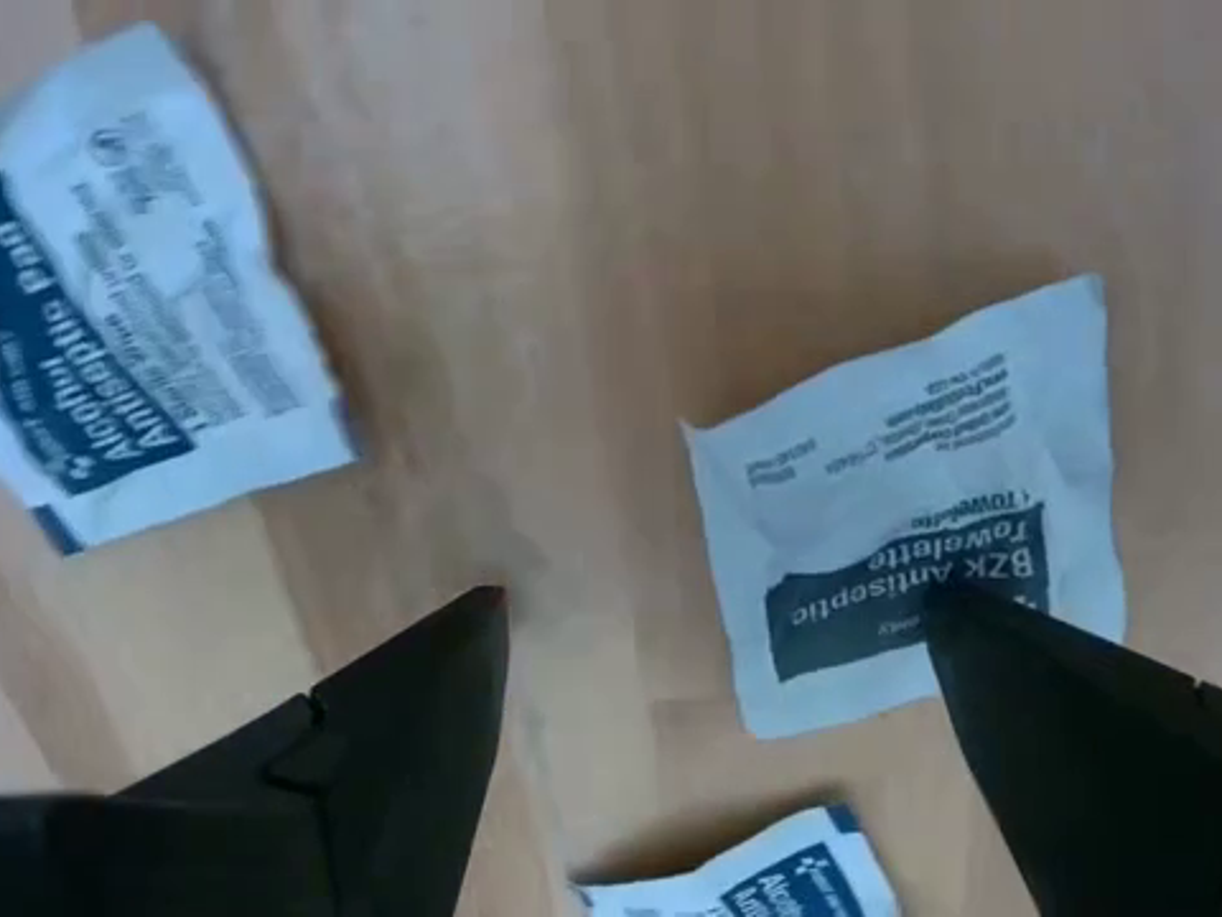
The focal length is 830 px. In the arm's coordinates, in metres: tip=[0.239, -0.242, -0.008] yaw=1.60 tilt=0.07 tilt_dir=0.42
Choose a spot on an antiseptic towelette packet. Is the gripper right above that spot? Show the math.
Antiseptic towelette packet: pixel (910, 531)
Spot straight below the gripper: (716, 610)
Offset right in the image: about 0.021 m
Offset up in the image: about 0.015 m
Image right, in the arm's axes = (cos(yaw), sin(yaw)) = (cos(1.60), sin(1.60)) = (-0.029, 1.000)
Image up, in the arm's axes = (-sin(yaw), cos(yaw)) = (-1.000, -0.029)
Move = offset right * image right + offset up * image up = 0.021 * (-0.029, 1.000) + 0.015 * (-1.000, -0.029) = (-0.016, 0.021) m
New position = tip + move = (0.239, -0.242) + (-0.016, 0.021) = (0.223, -0.221) m
Distance to move = sqrt((-0.016)^2 + 0.021^2) = 0.026 m
Lined up (within 0.02 m)? 0.026 >= 0.02, so no
